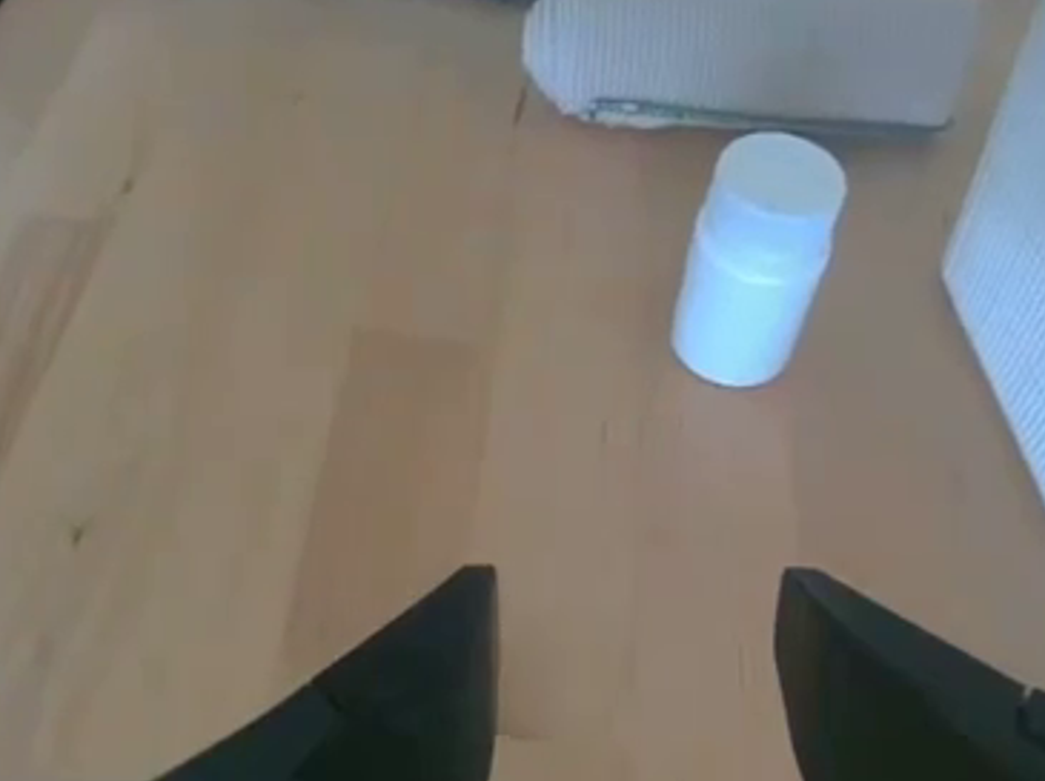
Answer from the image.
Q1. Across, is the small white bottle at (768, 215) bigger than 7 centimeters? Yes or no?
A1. no

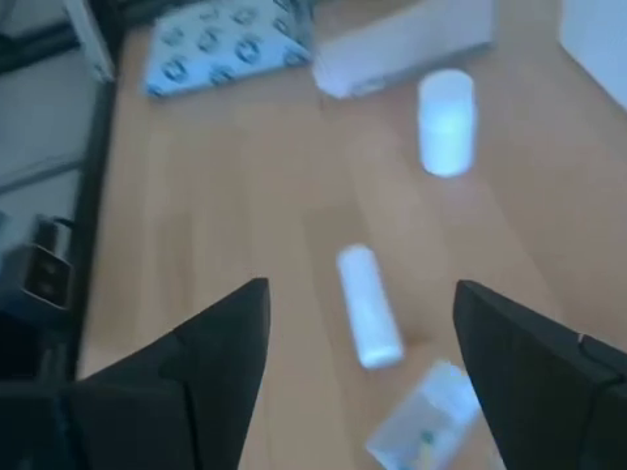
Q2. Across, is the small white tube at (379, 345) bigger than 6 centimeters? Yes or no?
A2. no

